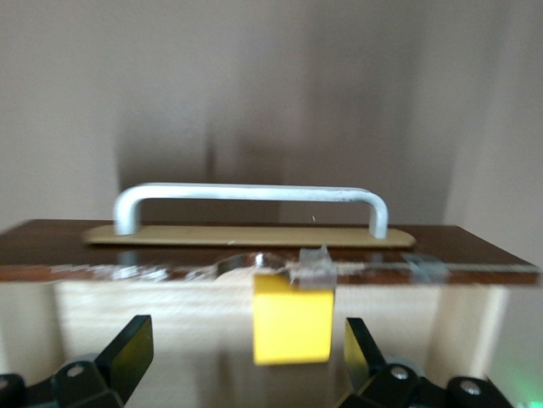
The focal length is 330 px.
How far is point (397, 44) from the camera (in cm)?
31.8
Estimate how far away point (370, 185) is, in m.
0.360
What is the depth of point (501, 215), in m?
0.379
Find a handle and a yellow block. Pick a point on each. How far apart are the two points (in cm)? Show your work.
Handle: pixel (125, 212), depth ≈ 19.9 cm
Yellow block: pixel (291, 318), depth ≈ 20.9 cm
Offset in the image plane ≈ 12.2 cm
Depth offset = 20.9 - 19.9 = 1.0 cm
Total distance = sqrt(offset in the image plane^2 + depth offset^2) = sqrt(12.2^2 + 1.0^2) = 12.2 cm
